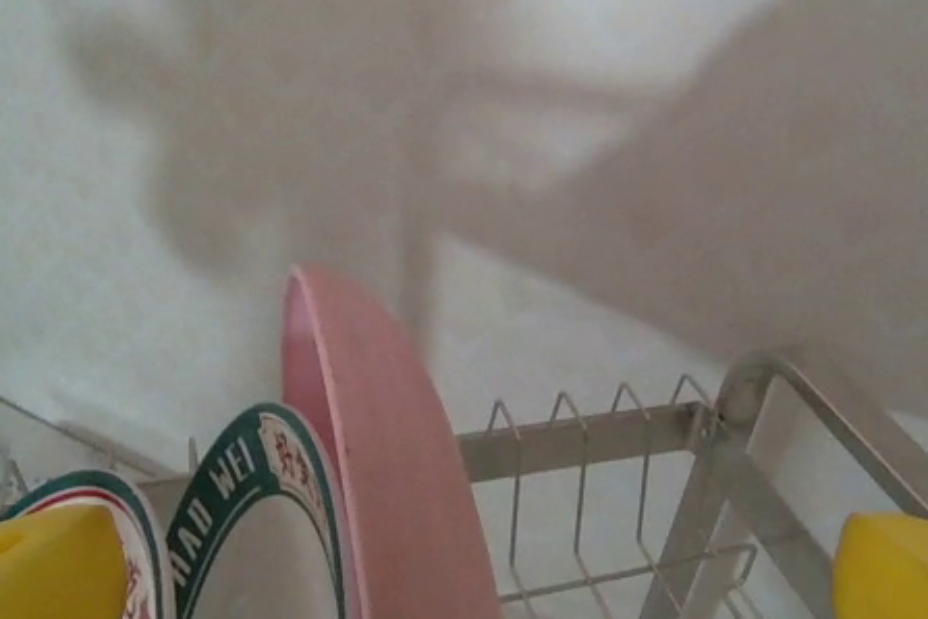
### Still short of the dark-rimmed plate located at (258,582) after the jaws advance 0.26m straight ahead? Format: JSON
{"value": false}

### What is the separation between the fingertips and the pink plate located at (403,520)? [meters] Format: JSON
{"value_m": 0.039}

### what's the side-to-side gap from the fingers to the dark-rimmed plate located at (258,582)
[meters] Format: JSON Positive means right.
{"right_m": -0.066}

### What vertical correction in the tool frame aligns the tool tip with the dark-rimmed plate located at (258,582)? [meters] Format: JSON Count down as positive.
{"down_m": 0.122}

